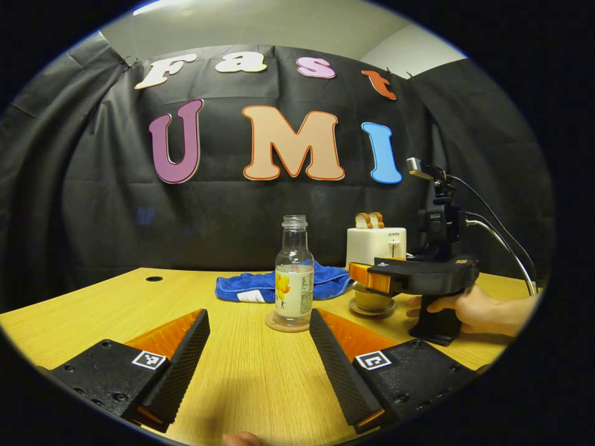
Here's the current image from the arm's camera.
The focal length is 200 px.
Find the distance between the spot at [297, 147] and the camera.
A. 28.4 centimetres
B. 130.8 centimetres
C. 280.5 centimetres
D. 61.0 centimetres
D

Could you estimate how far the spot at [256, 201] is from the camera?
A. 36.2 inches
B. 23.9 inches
B

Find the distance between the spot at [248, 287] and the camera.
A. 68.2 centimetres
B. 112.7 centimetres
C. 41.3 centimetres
C

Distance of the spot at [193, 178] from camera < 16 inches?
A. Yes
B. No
B

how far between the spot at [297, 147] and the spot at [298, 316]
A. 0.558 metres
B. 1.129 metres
A

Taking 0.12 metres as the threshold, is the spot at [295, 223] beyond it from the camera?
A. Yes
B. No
A

